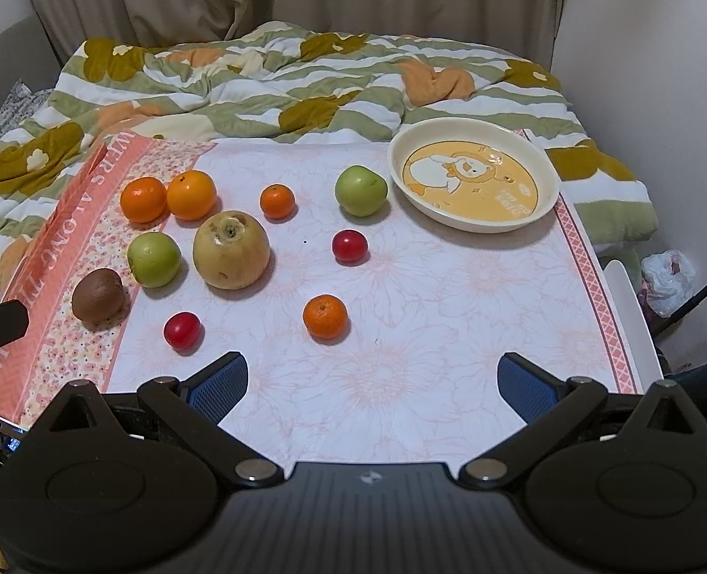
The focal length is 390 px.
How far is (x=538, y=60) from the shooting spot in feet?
4.017

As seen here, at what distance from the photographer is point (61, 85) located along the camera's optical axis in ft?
2.841

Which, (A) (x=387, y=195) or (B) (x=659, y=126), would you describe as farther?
(B) (x=659, y=126)

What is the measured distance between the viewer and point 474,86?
0.930 m

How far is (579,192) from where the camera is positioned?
58.3 cm

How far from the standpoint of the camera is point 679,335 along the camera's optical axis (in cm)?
67.0

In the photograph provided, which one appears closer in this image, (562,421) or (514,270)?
(562,421)

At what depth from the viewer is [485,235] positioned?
1.285 ft

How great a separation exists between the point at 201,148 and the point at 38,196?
0.634 meters

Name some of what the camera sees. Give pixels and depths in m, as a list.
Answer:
- shallow round cream dish [475, 173]: 0.443 m
- flat cloth [416, 307]: 0.345 m

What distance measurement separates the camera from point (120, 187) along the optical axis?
1.511ft

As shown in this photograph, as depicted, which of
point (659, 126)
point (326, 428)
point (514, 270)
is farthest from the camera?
point (659, 126)

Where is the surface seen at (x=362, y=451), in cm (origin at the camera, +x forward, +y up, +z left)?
(27.1, -12.1, -0.6)

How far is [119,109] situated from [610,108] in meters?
1.418

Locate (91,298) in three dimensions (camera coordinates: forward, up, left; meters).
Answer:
(0.317, -0.015, 0.252)

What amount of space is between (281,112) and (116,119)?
0.481 m

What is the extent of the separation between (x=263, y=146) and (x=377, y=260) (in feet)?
0.858

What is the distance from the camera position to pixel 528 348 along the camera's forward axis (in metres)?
0.315
